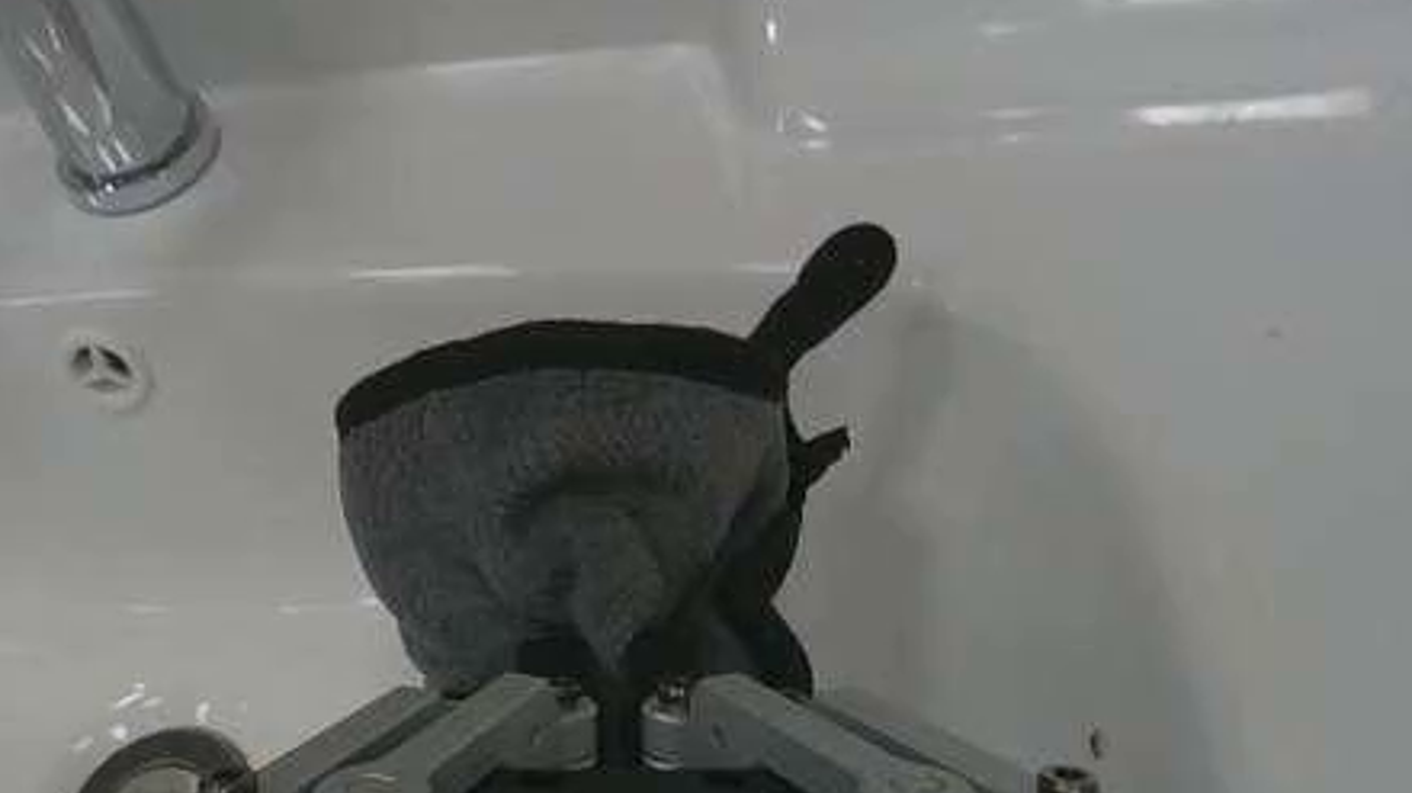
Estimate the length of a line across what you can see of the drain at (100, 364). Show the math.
Real span ≈ 2.8 cm
Endpoints: (64, 340), (147, 396)
Span in the image = √((147 - 64)² + (396 - 340)²) = 100 px
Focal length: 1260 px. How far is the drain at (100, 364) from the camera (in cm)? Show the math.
Distance from the camera = focal length · real span / span in the image = 1260 · 2.8 / 100 = 35.3 cm
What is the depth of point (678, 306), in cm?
31.0
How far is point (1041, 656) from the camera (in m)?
0.23
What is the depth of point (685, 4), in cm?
35.7
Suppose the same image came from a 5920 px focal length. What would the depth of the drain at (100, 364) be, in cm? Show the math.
Distance from the camera = focal length · real span / span in the image = 5920 · 2.8 / 100 = 165.8 cm
